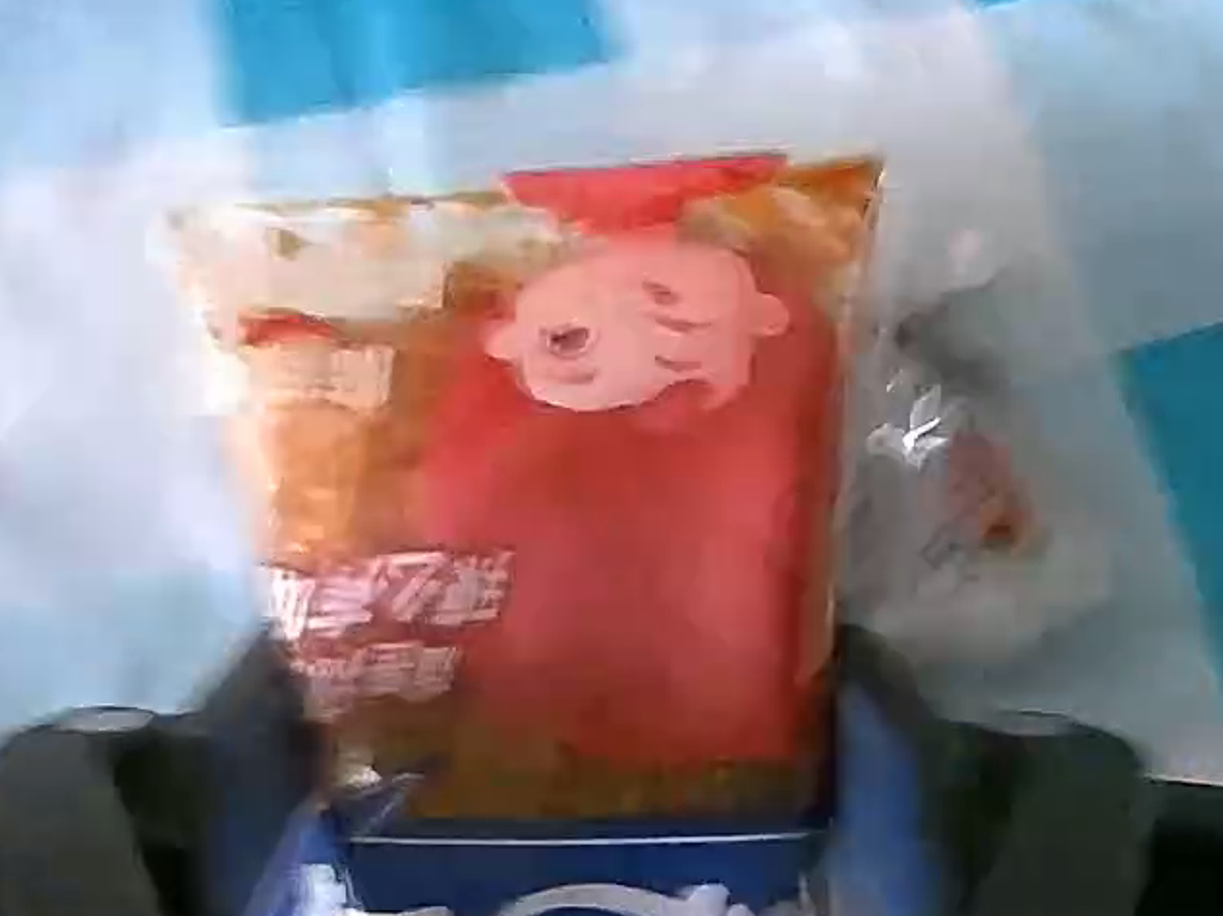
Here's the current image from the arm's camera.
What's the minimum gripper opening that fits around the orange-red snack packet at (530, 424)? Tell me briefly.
0.051 metres or so.
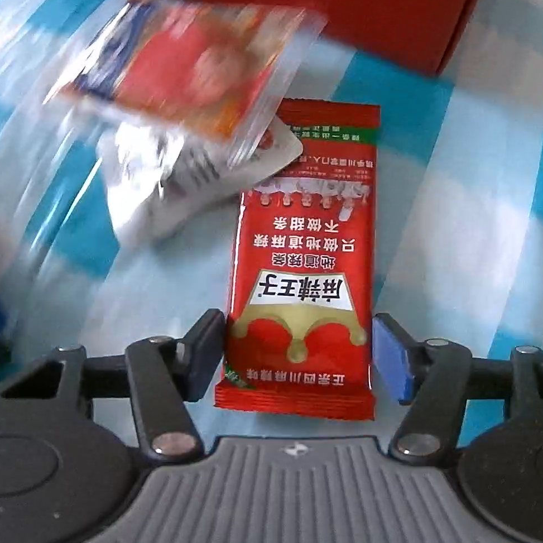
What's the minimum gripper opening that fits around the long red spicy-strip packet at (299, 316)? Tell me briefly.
0.050 metres or so.
